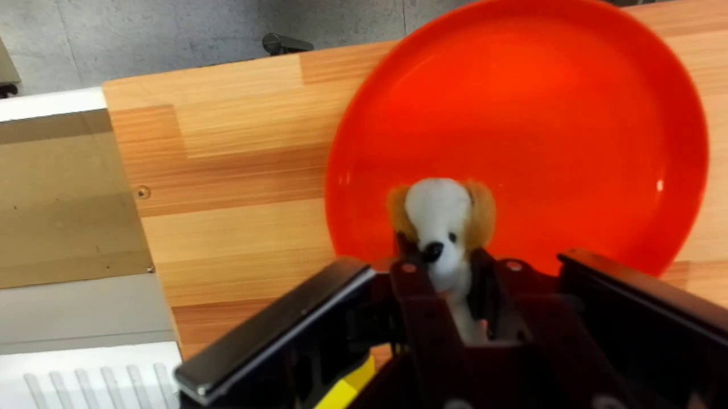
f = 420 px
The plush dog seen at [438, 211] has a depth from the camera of 151 mm.
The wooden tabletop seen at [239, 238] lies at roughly 233 mm from the camera.
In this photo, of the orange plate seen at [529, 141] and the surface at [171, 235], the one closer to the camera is the orange plate seen at [529, 141].
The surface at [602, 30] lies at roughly 183 mm from the camera.
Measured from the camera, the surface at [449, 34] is 192 mm away.
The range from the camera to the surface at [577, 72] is 193 mm.
